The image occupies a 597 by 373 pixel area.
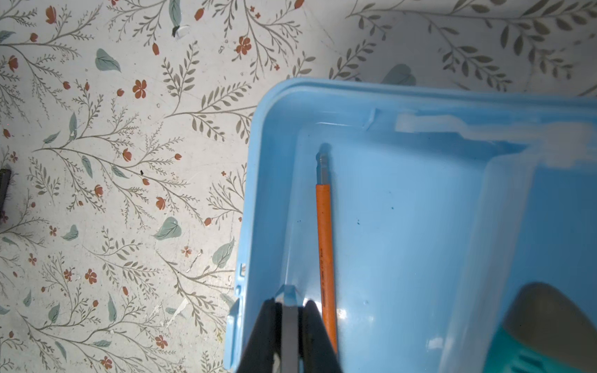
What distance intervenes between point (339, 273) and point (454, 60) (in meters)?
0.159

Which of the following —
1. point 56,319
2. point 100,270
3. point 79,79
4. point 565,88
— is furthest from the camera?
point 56,319

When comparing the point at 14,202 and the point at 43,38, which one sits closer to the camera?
the point at 43,38

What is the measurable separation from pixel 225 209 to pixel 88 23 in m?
0.214

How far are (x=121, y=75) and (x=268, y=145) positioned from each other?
19.1 centimetres

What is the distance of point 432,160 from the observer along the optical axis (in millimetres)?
161

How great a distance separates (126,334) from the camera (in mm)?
251

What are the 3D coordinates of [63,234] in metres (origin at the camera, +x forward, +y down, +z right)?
(0.255, 0.050, -0.265)

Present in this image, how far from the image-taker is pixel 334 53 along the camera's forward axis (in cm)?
16.9

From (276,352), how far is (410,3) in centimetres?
19.8

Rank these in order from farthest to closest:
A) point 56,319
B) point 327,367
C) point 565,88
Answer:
1. point 56,319
2. point 565,88
3. point 327,367

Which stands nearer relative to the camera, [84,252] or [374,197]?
[374,197]

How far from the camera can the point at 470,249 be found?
0.162 meters

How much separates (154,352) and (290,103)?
28.1cm

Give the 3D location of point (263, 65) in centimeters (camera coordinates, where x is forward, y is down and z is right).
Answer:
(18.1, -8.9, -2.8)

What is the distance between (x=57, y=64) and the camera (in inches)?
8.94

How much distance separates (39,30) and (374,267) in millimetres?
386

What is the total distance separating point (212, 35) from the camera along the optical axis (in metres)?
0.187

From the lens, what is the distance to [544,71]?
0.144m

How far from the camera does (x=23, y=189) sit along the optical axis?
26.1 centimetres

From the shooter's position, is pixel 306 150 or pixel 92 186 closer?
pixel 306 150

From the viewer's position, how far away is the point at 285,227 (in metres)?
0.182

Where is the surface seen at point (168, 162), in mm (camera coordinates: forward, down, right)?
(212, -21, -121)
